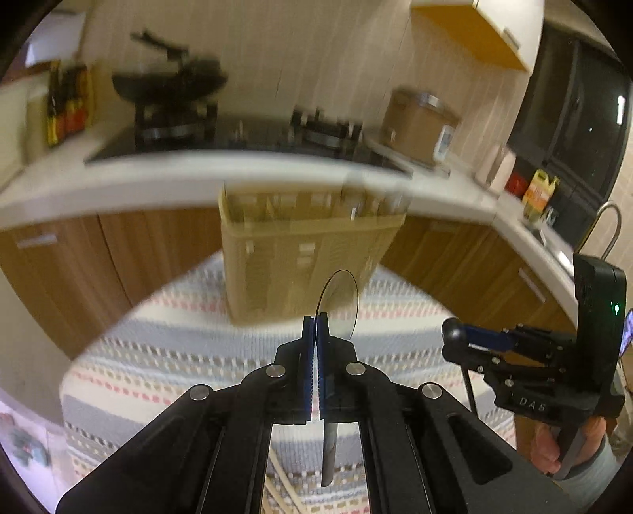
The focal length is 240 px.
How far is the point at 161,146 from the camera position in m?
0.342

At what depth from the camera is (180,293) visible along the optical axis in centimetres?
27.7

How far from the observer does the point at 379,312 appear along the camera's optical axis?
0.333 meters

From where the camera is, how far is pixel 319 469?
6.71 inches

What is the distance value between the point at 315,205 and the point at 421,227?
413 mm

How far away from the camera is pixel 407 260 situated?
0.674 metres

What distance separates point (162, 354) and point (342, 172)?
0.395 meters

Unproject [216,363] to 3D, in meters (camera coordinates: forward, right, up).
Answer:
(0.230, -0.107, -0.108)

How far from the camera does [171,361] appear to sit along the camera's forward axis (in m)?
0.214

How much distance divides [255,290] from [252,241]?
6.5 centimetres

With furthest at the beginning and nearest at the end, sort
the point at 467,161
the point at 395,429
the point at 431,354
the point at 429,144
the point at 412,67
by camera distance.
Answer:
1. the point at 467,161
2. the point at 412,67
3. the point at 429,144
4. the point at 431,354
5. the point at 395,429

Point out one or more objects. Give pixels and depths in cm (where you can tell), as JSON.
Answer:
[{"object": "spoon", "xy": [340, 301]}, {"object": "basket", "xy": [304, 253], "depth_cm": 21.9}, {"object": "pan", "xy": [170, 83], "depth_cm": 30.6}, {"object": "table", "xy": [166, 356], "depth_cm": 21.6}, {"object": "stove", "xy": [237, 135], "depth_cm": 39.2}, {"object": "counter", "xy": [118, 178], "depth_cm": 24.5}]

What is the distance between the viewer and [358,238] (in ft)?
0.771

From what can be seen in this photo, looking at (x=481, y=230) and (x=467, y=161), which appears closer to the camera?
(x=481, y=230)

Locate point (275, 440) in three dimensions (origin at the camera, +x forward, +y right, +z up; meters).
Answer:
(0.186, -0.039, -0.171)

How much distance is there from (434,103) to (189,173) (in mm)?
729

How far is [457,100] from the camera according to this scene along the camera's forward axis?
0.911 m

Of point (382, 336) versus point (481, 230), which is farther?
point (481, 230)
